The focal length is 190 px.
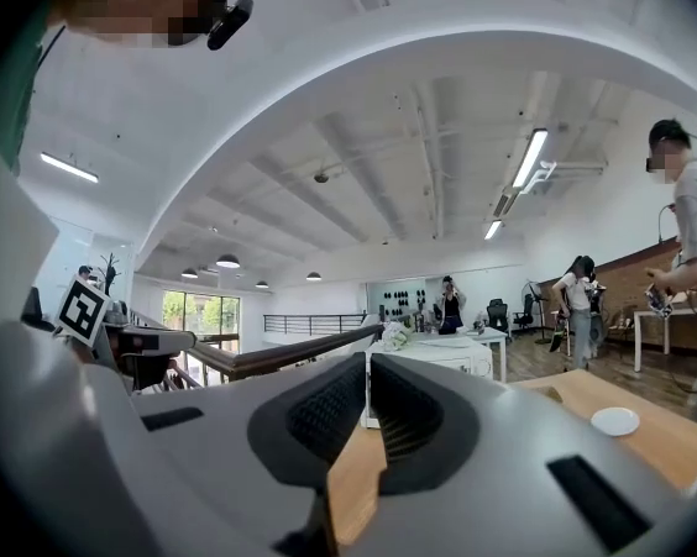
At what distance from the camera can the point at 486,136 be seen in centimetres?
189.5

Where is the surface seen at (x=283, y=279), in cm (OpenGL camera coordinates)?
(-283.1, -7.0, -801.4)

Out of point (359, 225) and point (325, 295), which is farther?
point (325, 295)

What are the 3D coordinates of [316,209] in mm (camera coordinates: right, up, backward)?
(-799, 1699, -4414)

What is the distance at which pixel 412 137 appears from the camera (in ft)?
6.791

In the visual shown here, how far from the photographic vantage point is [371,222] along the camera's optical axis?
5.520 m

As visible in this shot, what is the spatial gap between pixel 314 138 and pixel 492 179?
136.85 inches

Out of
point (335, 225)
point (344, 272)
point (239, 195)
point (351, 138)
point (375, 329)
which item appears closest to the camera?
point (375, 329)

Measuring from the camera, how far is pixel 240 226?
541.4 centimetres

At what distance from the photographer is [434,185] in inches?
123.49

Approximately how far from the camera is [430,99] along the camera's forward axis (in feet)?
4.886

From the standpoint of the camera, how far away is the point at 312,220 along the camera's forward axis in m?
5.324

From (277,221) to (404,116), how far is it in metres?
4.417

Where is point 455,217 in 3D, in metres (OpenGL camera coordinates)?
(3.029, 1.713, -4.612)

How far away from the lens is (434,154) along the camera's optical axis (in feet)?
7.824

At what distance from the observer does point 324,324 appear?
7443 mm

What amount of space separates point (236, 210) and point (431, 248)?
6.061 meters

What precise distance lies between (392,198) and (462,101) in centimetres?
261.8

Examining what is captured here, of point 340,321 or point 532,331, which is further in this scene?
point 340,321

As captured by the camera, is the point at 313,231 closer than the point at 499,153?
No

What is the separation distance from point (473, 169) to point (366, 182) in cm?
212.8

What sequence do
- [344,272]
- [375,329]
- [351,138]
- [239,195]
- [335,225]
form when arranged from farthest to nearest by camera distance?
[344,272], [335,225], [239,195], [351,138], [375,329]

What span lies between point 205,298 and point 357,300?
629.6 centimetres
